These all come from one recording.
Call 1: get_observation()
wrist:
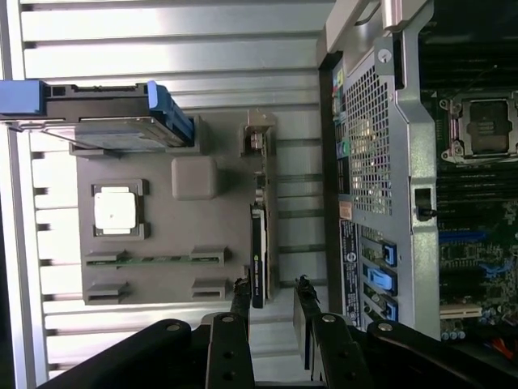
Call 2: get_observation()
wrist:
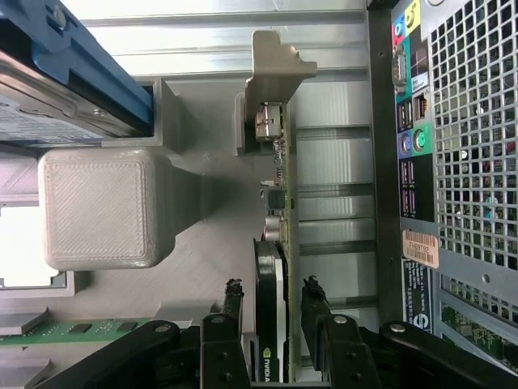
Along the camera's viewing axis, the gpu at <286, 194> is 13.6 centimeters out.
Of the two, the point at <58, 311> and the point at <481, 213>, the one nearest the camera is the point at <481, 213>.
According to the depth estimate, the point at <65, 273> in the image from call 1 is 35.7 centimeters from the camera.
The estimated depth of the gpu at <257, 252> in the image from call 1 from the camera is 27.8 centimeters.
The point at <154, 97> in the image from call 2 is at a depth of 17.2 centimeters.
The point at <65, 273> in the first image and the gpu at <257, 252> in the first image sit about 23.5 centimeters from each other.
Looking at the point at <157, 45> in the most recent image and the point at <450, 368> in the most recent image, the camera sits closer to the point at <450, 368> in the most recent image.
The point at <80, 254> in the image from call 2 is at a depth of 7.2 centimeters.
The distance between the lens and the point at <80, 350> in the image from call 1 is 36.2 centimeters.
